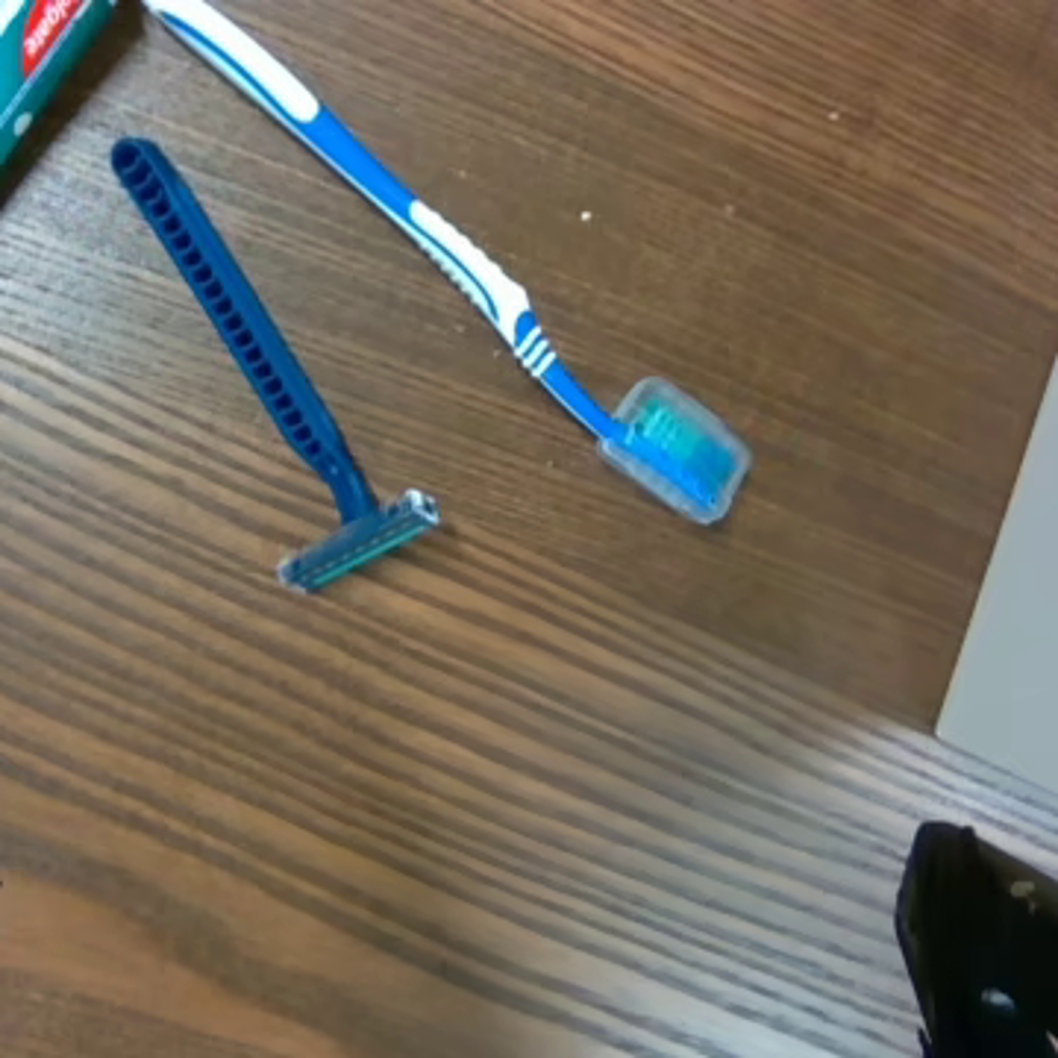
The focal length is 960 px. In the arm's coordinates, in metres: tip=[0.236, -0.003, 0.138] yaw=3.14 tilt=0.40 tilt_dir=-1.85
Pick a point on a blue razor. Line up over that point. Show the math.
Blue razor: at (377, 527)
Where the gripper would land: (376, 622)
Gap right in the picture ~ 0.000 m
Gap up in the picture ~ 0.025 m
Picture right, in the arm's axes = (cos(yaw), sin(yaw)) = (cos(3.14), sin(3.14)) = (-1.000, 0.002)
Picture up, in the arm's axes = (-sin(yaw), cos(yaw)) = (-0.002, -1.000)
Move = gap right * picture right + gap up * picture up = 0.000 * (-1.000, 0.002) + 0.025 * (-0.002, -1.000) = (0.000, -0.025) m
New position = tip + move = (0.236, -0.003) + (0.000, -0.025) = (0.236, -0.028) m
Distance to move = sqrt(0.000**2 + (-0.025)**2) = 0.025 m
Lined up before the move (within 0.02 m)? 0.025 >= 0.02, so no
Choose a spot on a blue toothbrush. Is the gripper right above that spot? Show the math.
Blue toothbrush: at (671, 445)
Where the gripper would land: (376, 622)
Gap right in the picture ~ 0.074 m
Gap up in the picture ~ 0.045 m
Picture right, in the arm's axes = (cos(yaw), sin(yaw)) = (cos(3.14), sin(3.14)) = (-1.000, 0.002)
Picture up, in the arm's axes = (-sin(yaw), cos(yaw)) = (-0.002, -1.000)
Move = gap right * picture right + gap up * picture up = 0.074 * (-1.000, 0.002) + 0.045 * (-0.002, -1.000) = (-0.074, -0.045) m
New position = tip + move = (0.236, -0.003) + (-0.074, -0.045) = (0.162, -0.048) m
Distance to move = sqrt((-0.074)**2 + (-0.045)**2) = 0.087 m
Lined up (within 0.02 m)? 0.087 >= 0.02, so no
